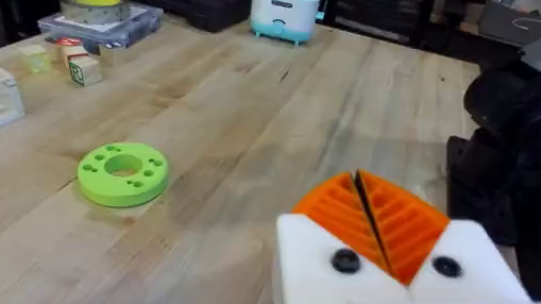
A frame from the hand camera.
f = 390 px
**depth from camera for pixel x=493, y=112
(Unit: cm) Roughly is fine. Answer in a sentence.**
Seen from the camera, pixel x=493, y=112 lies at a depth of 41 cm.

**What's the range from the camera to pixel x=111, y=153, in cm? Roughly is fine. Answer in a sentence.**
Looking through the camera, pixel x=111, y=153 is about 41 cm away.

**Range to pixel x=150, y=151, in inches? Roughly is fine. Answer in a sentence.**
Relative to the camera, pixel x=150, y=151 sits at a depth of 17 in.

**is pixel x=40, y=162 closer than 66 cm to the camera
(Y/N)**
Y

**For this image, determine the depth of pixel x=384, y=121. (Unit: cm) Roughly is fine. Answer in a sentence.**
The distance between the lens and pixel x=384, y=121 is 60 cm.

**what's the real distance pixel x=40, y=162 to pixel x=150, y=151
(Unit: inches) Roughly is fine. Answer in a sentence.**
In the real scene, pixel x=40, y=162 and pixel x=150, y=151 are separated by 5 in, point to point.

